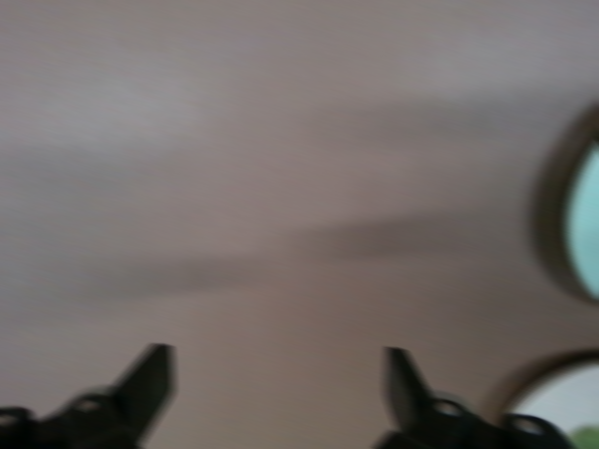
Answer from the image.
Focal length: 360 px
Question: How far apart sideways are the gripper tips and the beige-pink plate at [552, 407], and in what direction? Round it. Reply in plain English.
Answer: Compared with the fingertips, the beige-pink plate at [552, 407] sits off to the side by 25cm right.

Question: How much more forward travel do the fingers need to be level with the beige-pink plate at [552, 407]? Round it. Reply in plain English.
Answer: Looking down the gripper's axis, the fingertips are behind the beige-pink plate at [552, 407] by 17cm.

